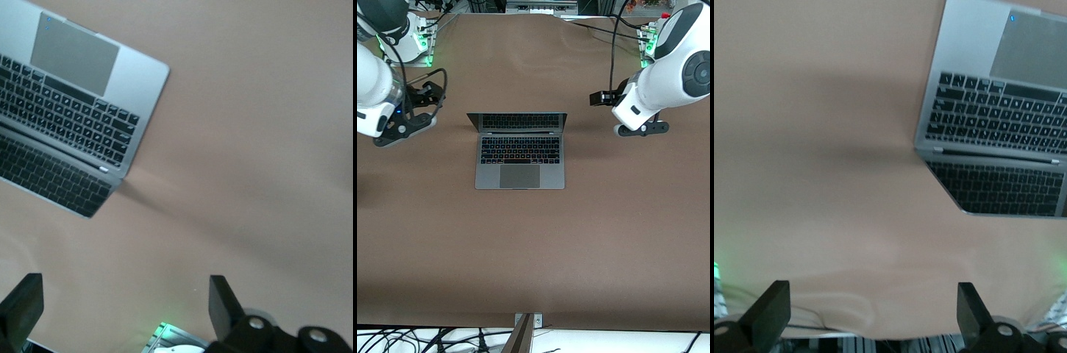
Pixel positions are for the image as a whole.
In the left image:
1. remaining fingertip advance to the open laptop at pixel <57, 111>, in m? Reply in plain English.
The gripper's remaining advance to be level with the open laptop at pixel <57, 111> is 0.351 m.
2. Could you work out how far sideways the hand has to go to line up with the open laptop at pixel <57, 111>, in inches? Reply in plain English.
The sideways correction needed to align the end effector with the open laptop at pixel <57, 111> is 5.6 in left.
